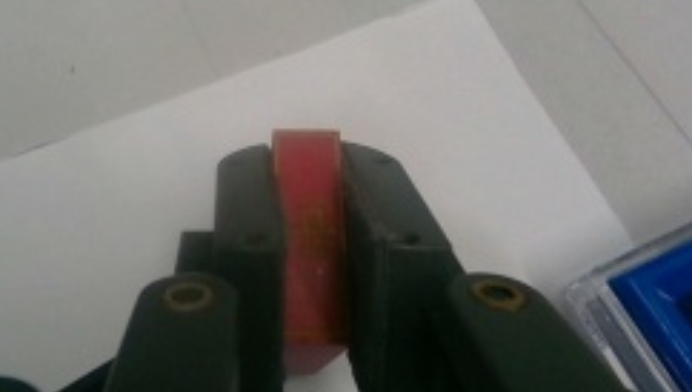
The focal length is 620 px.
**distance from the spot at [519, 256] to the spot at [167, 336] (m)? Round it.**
Estimated: 0.09m.

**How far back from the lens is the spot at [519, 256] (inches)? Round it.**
That's 5in.

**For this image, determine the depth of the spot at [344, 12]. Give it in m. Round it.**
Somewhere near 0.16m.

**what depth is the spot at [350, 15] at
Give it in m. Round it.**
Close to 0.16m.

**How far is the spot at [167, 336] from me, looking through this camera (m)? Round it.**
Its depth is about 0.06m.

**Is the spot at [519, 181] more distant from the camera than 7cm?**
yes

